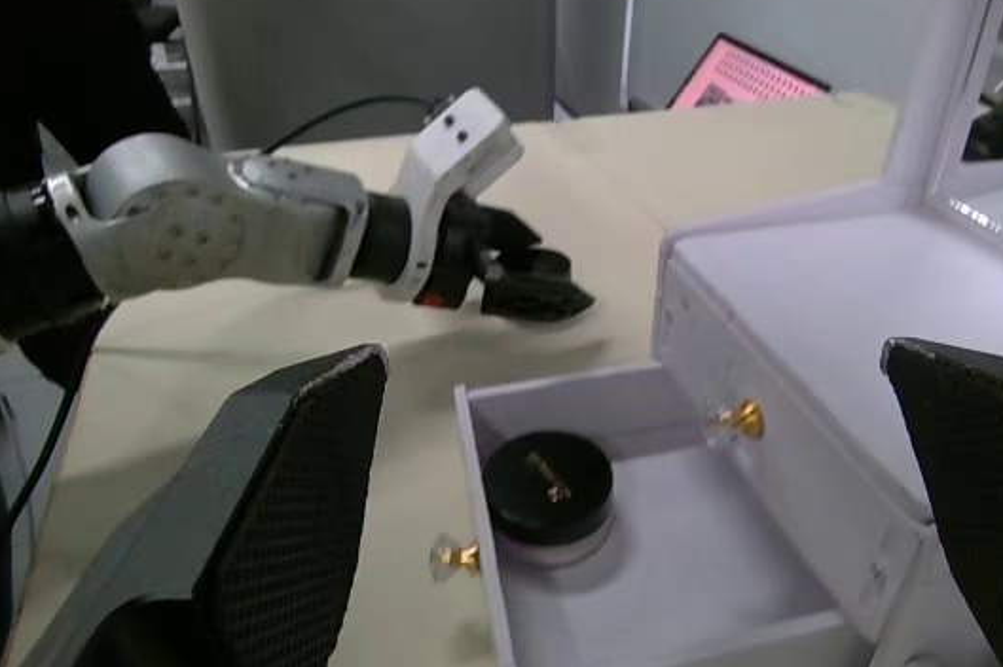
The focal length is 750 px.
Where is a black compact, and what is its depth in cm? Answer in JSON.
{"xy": [547, 484], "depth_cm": 29.4}
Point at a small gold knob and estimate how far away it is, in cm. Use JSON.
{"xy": [746, 419], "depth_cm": 25.4}
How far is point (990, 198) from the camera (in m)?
0.35
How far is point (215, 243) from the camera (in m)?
0.32
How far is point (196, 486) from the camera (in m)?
0.06
